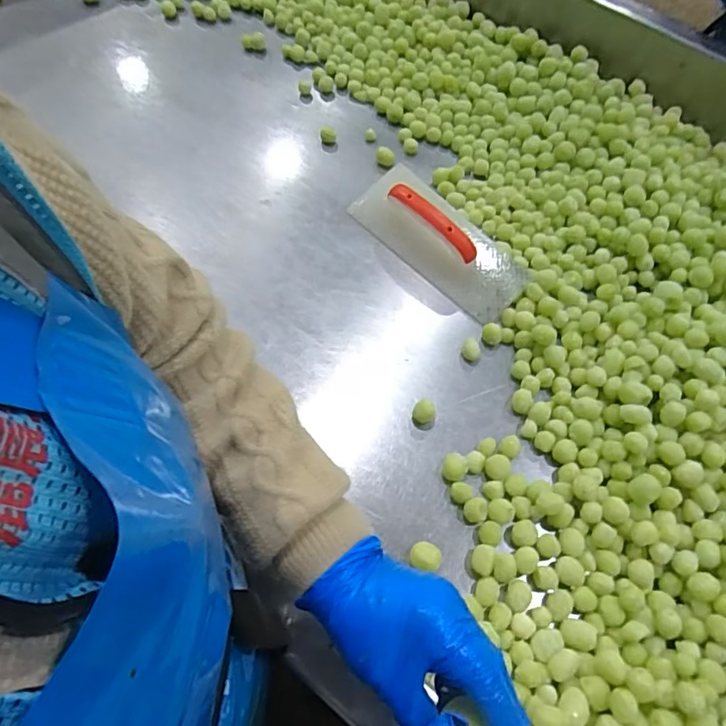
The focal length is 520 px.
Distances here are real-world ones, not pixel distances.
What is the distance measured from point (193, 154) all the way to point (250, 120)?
4.81 inches

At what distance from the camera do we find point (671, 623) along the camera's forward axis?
501 mm

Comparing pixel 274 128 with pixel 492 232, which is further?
pixel 274 128

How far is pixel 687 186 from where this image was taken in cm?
76.5

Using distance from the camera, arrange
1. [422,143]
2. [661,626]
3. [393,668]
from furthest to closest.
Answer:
[422,143]
[661,626]
[393,668]

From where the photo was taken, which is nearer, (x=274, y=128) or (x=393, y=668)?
(x=393, y=668)

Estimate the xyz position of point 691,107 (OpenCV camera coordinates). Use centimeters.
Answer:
(59.0, -45.7, 87.8)

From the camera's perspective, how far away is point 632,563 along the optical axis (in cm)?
54.1

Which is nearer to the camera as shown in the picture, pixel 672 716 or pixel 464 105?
pixel 672 716

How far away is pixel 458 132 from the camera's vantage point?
2.921 feet

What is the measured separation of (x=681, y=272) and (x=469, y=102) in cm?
47.4

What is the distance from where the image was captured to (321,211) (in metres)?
0.808

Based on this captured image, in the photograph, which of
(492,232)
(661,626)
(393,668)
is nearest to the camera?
(393,668)

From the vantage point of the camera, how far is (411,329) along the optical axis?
705mm

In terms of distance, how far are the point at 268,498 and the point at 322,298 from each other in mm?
445

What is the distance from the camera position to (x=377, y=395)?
65.9cm

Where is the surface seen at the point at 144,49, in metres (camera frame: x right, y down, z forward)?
(-0.402, -0.587, 1.011)

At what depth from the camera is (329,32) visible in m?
0.978

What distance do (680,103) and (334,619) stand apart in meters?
1.030

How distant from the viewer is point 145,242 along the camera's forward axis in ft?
1.018

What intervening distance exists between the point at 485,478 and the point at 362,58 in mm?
801

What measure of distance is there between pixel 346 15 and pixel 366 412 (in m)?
0.820

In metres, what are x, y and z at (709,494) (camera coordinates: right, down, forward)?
(0.393, 0.149, 0.556)
